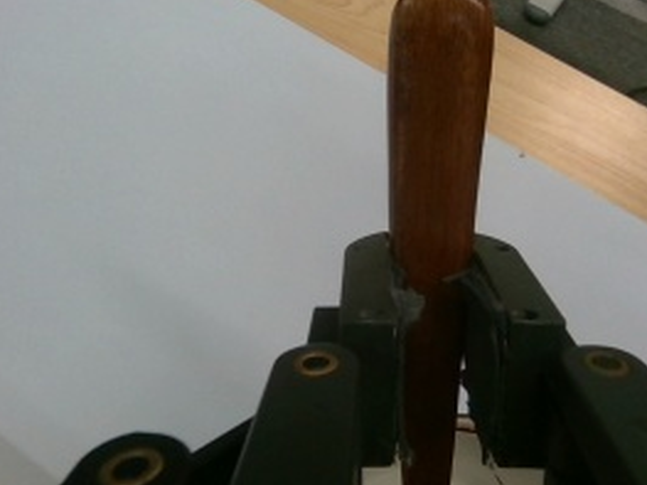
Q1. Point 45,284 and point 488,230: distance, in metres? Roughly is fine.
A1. Approx. 0.19 metres.

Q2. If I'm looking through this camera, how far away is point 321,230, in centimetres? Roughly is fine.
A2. Approx. 24 centimetres.

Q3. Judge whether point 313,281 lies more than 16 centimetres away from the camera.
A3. Yes.

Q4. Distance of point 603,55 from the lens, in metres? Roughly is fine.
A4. Approx. 1.22 metres.

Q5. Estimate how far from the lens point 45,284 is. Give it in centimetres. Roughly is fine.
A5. Approx. 22 centimetres.

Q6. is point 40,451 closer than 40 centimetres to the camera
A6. Yes.

